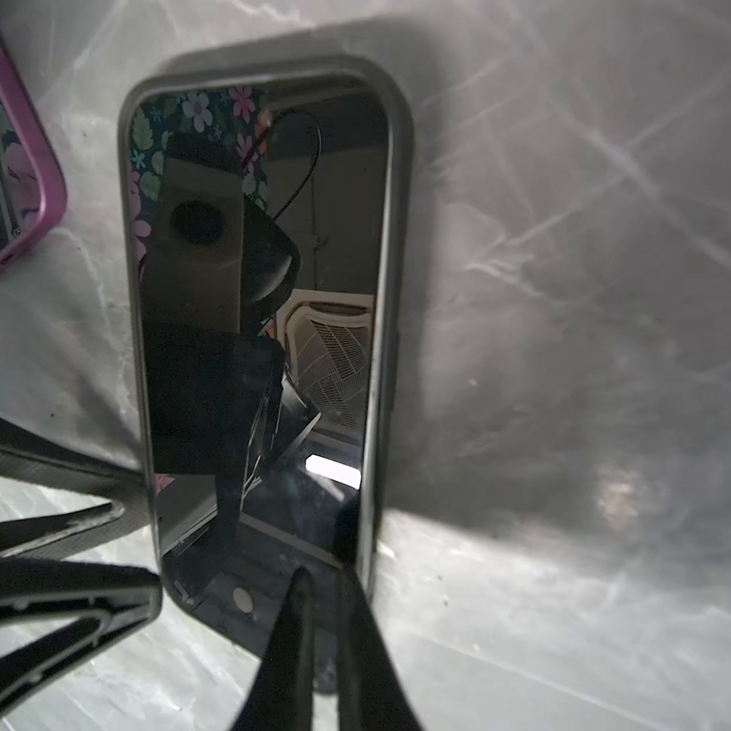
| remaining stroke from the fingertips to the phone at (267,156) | 4.4 cm |
